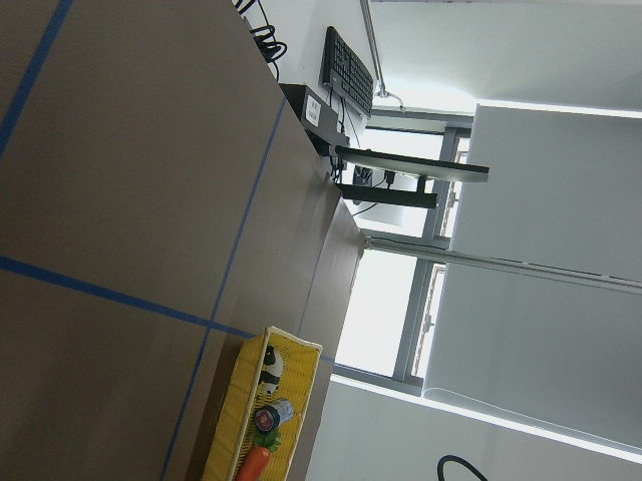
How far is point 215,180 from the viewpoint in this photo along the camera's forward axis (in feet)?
2.077

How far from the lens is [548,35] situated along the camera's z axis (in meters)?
2.030

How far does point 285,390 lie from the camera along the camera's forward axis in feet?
3.205

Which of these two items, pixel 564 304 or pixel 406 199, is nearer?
pixel 406 199

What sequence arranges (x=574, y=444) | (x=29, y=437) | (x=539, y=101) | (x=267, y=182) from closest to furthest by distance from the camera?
(x=29, y=437), (x=267, y=182), (x=574, y=444), (x=539, y=101)

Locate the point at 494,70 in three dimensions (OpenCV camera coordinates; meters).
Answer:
(0.889, -0.885, 2.392)

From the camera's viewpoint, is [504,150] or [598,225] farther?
[504,150]

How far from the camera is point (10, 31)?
1.128 ft

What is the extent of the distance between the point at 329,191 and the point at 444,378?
1658 mm

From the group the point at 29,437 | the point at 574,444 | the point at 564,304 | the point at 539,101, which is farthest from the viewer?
the point at 539,101

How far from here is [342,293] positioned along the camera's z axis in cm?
133.9

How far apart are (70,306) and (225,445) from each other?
1.287 ft

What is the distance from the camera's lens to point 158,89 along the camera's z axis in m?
0.502

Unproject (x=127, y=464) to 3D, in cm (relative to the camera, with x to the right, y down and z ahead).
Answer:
(-23.4, 27.0, 56.4)

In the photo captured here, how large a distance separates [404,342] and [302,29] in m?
2.060

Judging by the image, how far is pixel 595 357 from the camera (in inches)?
87.91

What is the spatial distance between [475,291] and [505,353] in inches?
13.46

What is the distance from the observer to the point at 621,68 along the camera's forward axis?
2137mm

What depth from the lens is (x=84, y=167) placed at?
16.91 inches

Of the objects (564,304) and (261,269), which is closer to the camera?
(261,269)

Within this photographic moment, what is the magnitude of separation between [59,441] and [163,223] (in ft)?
0.810

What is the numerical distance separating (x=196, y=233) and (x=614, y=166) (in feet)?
8.399

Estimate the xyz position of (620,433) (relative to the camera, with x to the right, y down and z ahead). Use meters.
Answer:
(1.376, 0.879, 2.127)
